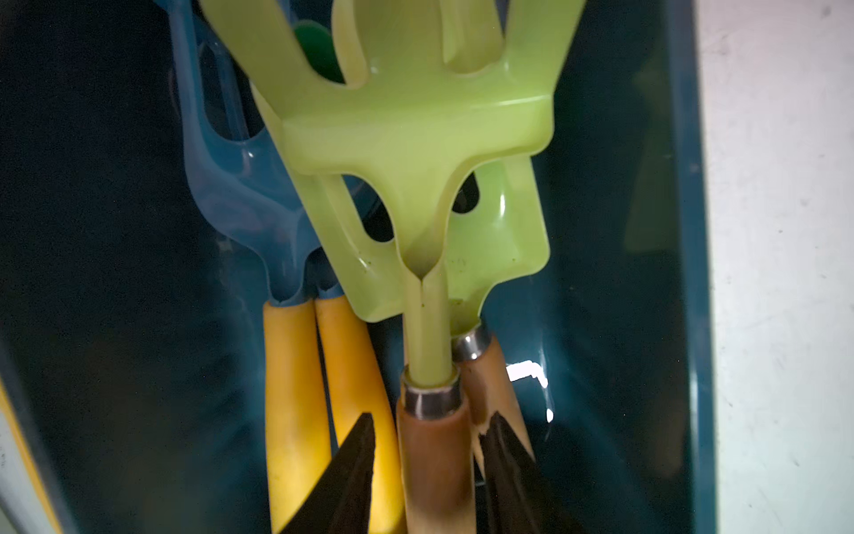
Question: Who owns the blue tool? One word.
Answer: Unknown

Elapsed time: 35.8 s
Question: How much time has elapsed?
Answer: The elapsed time is 35.8 s.

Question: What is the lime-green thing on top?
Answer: It is a hand rake, a small gardening tool.

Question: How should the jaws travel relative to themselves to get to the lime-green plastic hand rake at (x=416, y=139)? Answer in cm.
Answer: 0.3 cm to the left, 8.0 cm up, 1.8 cm forward.

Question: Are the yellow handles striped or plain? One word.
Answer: Plain

